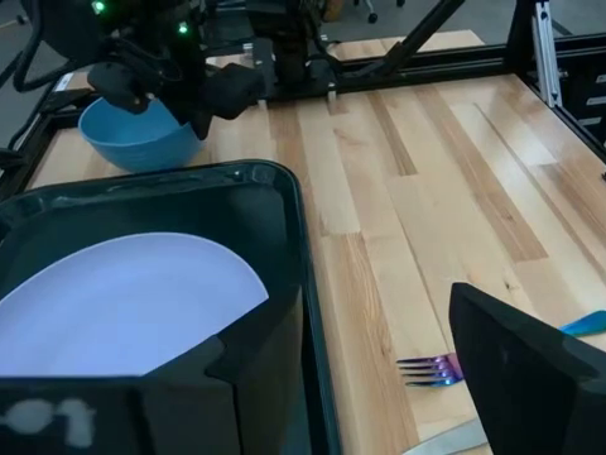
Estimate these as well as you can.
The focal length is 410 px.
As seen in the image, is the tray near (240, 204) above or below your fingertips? Above.
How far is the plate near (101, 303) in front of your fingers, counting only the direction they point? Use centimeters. 23.0 centimeters.
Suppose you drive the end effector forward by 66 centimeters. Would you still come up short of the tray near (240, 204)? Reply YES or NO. NO.
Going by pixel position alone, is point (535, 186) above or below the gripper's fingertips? Above.
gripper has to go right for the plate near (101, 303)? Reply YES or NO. NO.
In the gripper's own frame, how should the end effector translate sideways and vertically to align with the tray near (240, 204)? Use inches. 5.1 inches to the left, then 3.0 inches down.
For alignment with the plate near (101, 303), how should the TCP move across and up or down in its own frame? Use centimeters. 23.2 centimeters to the left, then 13.4 centimeters down.
